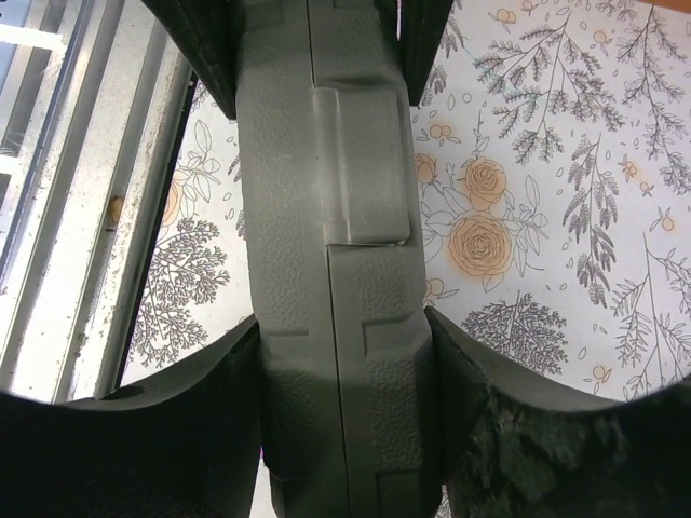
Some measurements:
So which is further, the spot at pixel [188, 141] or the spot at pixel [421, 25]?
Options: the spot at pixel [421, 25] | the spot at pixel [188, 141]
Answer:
the spot at pixel [188, 141]
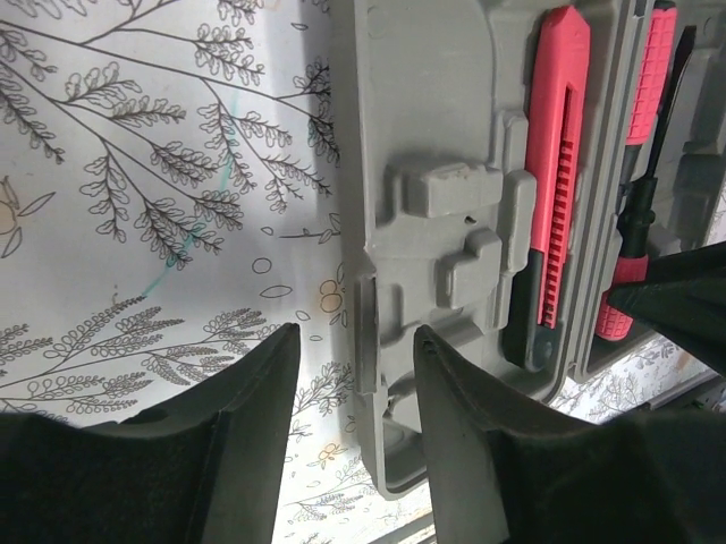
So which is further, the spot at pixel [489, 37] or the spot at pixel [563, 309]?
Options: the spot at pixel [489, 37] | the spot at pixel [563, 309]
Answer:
the spot at pixel [563, 309]
